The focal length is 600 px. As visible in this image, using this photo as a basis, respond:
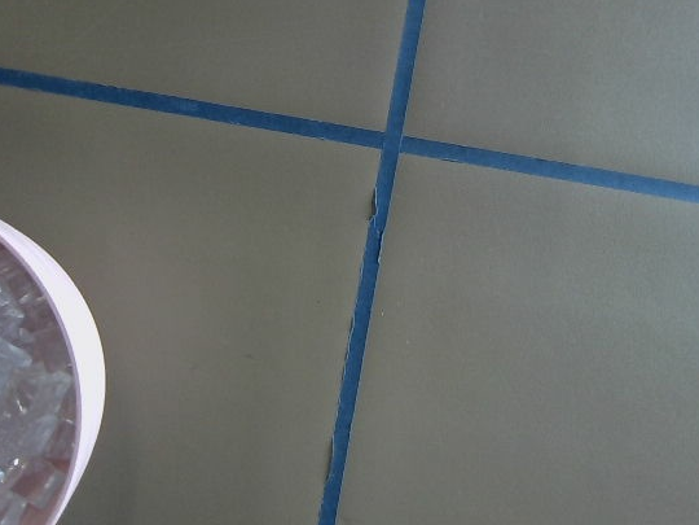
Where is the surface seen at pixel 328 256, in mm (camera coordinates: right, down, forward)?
(-13, -4, 357)

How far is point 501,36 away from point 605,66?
64 millimetres

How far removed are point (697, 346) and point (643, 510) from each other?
105 mm

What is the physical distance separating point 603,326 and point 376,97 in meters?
0.193

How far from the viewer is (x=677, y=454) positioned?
35.9 cm

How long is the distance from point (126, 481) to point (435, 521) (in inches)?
7.40

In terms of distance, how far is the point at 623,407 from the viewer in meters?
0.358

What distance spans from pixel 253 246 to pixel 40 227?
0.412 feet

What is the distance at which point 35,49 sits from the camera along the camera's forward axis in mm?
353

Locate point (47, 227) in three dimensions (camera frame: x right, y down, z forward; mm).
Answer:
(-178, -21, 358)

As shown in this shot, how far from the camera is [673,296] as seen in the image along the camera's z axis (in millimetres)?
354

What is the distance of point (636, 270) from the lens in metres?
0.354

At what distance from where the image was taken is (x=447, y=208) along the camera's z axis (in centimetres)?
35.4

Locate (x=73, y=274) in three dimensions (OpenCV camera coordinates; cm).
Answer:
(-16.3, 0.7, 35.9)

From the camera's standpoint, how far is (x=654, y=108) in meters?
0.349

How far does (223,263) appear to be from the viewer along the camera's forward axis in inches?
14.09

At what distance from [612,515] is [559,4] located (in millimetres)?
308

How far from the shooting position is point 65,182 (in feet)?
1.171
